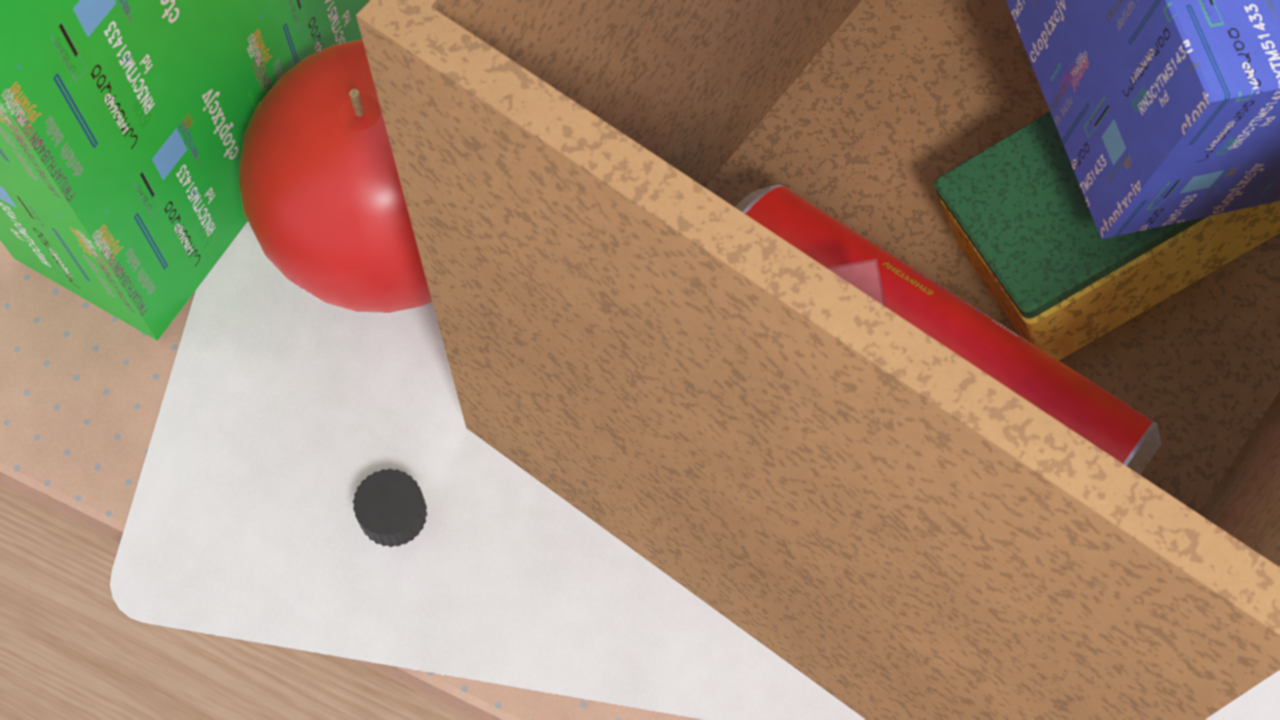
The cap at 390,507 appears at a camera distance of 51 cm.
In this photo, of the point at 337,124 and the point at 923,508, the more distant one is the point at 337,124.
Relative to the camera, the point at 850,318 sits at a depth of 30 cm.
